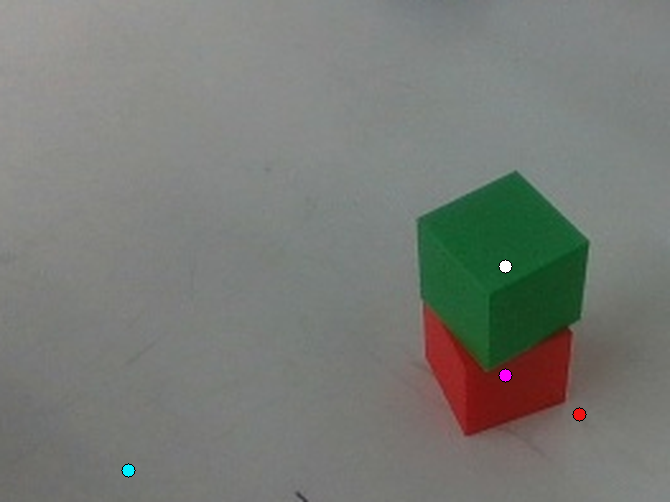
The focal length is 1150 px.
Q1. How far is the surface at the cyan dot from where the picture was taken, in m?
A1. 0.515 metres

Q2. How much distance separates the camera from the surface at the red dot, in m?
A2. 0.515 metres

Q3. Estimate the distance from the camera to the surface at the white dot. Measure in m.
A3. 0.439 metres

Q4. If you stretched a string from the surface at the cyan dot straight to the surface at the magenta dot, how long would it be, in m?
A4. 0.168 metres

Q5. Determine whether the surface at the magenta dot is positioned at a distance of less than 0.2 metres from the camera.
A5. No

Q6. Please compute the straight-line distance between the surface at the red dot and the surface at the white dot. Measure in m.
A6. 0.112 metres

